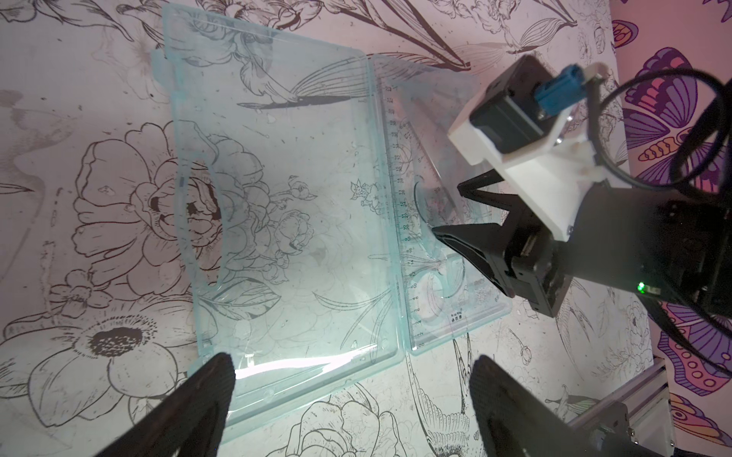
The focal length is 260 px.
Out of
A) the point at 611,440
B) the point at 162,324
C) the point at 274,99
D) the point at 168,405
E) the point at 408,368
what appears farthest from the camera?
the point at 611,440

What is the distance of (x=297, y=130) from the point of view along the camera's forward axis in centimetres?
20.2

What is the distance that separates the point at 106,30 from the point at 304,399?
25.8 centimetres

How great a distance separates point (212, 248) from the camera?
169 mm

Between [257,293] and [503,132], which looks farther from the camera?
[257,293]

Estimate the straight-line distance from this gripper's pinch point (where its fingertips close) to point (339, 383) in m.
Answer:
0.124

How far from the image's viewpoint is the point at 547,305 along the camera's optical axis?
17.2cm

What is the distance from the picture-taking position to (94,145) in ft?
0.481

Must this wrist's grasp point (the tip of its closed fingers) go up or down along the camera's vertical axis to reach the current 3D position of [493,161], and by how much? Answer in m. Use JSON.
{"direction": "up", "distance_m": 0.084}

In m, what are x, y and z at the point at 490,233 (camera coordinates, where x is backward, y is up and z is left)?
(-0.191, -0.006, -0.101)

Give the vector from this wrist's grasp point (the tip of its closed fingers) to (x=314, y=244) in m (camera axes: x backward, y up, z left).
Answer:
(-0.105, 0.036, 0.032)

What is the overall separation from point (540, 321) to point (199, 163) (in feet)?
1.330

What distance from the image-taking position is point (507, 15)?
353mm

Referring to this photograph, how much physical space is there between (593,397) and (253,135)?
21.35 inches

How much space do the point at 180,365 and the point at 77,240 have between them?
8.7 cm

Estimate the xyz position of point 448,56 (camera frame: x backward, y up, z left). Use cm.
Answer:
(-29.0, 17.8, -10.7)

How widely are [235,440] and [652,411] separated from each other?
0.673m

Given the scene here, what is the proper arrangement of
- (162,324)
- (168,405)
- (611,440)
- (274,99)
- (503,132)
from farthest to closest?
(611,440) → (274,99) → (162,324) → (503,132) → (168,405)

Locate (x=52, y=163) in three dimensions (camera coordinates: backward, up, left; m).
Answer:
(-0.138, 0.031, 0.164)

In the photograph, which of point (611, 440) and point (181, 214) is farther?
point (611, 440)

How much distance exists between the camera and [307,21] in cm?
21.4

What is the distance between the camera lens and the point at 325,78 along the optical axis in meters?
0.217

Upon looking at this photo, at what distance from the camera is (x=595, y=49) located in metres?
0.481

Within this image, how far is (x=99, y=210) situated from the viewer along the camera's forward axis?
0.146m

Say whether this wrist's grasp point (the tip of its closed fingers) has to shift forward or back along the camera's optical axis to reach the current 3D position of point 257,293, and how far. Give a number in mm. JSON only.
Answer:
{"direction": "forward", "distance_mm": 84}

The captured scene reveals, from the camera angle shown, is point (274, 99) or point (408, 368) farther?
point (408, 368)

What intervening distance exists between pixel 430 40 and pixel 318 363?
0.319m
